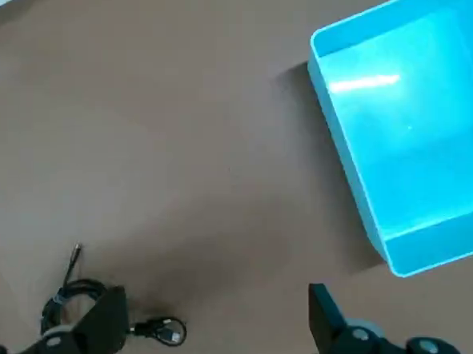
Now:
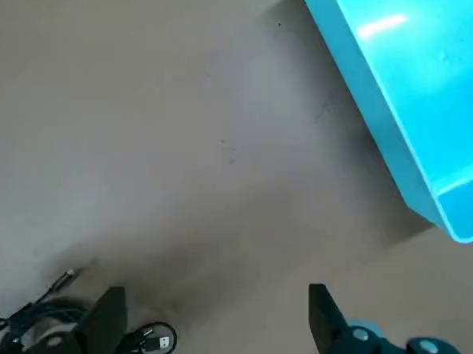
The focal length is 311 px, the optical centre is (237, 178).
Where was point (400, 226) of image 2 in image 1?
[362, 258]
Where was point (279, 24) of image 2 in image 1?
[286, 87]
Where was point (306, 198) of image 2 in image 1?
[290, 225]
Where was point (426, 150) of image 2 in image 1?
[389, 200]
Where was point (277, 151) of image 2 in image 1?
[272, 185]
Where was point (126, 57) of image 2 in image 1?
[162, 96]
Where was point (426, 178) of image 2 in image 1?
[377, 225]
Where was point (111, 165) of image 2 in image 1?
[139, 179]
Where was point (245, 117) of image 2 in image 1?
[250, 155]
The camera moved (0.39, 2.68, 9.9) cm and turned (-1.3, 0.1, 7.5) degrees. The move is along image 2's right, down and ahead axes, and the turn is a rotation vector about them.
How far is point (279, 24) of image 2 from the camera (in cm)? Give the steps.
Match in image 1: (286, 87)
Lens distortion: small
Corrected for the turn = (286, 87) rotated by (1.3, -0.1, -7.5) degrees = (273, 74)
Shift in y = 74 - 24 = 50 px
Pixels from centre = 74 - 178 = -104 px
Depth = (focal length * move down - pixels from centre * move ahead) / shift = (311 * 2.68 - (-104) * 9.9) / 50 = (833.48 - (-1029.6)) / 50 = 1863.08 / 50 = 37.3 cm
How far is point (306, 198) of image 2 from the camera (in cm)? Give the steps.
Match in image 1: (290, 225)
Lens distortion: small
Corrected for the turn = (290, 225) rotated by (1.3, -0.1, -7.5) degrees = (294, 211)
Shift in y = 211 - 198 = 13 px
Pixels from centre = 211 - 178 = 33 px
Depth = (focal length * move down - pixels from centre * move ahead) / shift = (311 * 2.68 - 33 * 9.9) / 13 = (833.48 - 326.7) / 13 = 506.78 / 13 = 39.0 cm
